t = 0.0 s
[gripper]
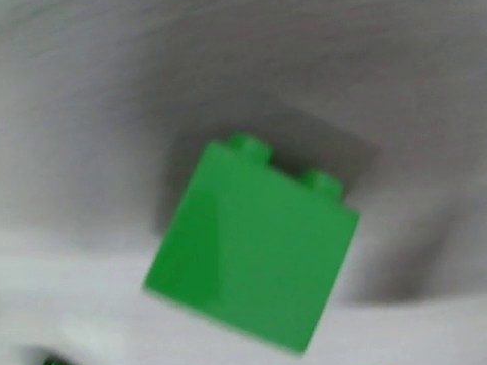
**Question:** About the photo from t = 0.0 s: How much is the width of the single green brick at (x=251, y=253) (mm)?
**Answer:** I'd estimate 31 mm.

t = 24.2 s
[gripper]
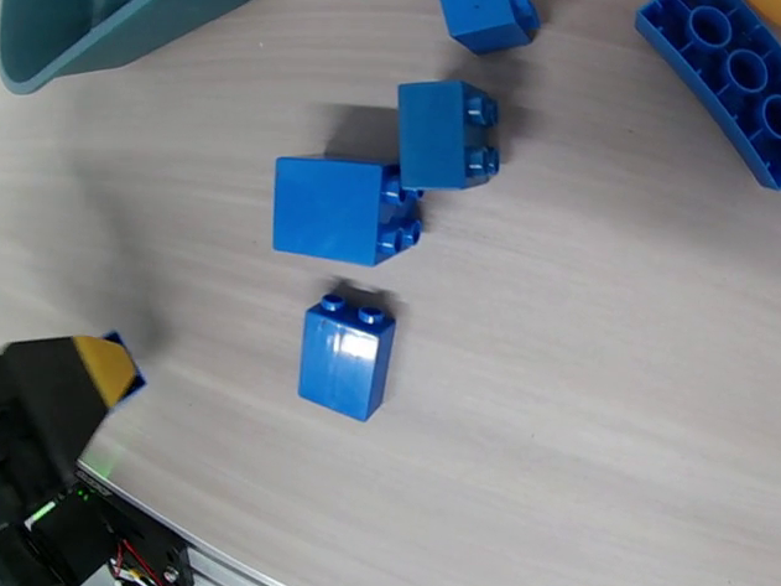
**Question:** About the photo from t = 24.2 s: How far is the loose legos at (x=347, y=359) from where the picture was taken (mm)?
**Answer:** Around 191 mm.

